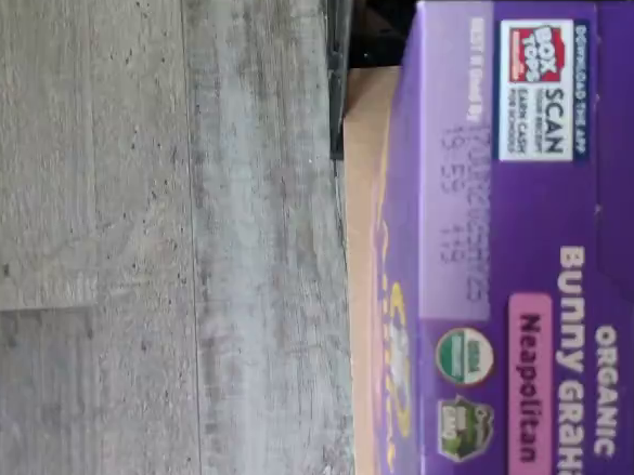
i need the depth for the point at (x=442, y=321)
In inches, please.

about 4.5 in

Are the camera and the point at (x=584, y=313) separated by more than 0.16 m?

no

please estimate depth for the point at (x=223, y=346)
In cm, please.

about 38.5 cm

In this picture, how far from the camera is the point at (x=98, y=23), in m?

about 0.397 m

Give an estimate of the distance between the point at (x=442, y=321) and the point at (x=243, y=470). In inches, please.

about 11.8 in

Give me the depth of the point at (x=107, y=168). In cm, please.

about 39.2 cm

